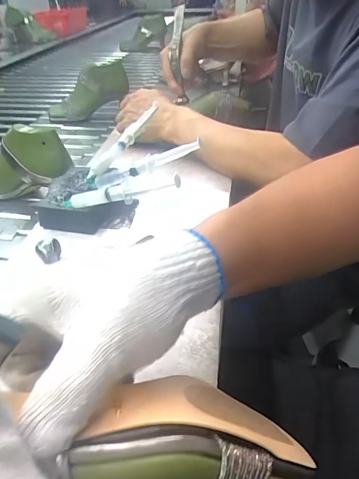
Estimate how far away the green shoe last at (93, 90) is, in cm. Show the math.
Edges: (48, 115), (125, 69)
True size ≈ 24.1 cm
Size in pixels = sqrt((125 - 48)^2 + (115 - 69)^2) = 90 px
Focal length ≈ 370 px
Distance from the camera = focal length * true size / size in pixels = 370 * 24.1 / 90 = 99.1 cm
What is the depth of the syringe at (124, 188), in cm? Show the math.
Edges: (68, 205), (179, 175)
True size ≈ 13.5 cm
Size in pixels = sqrt((179 - 68)^2 + (205 - 175)^2) = 115 px
Distance from the camera = focal length * true size / size in pixels = 370 * 13.5 / 115 = 43.4 cm
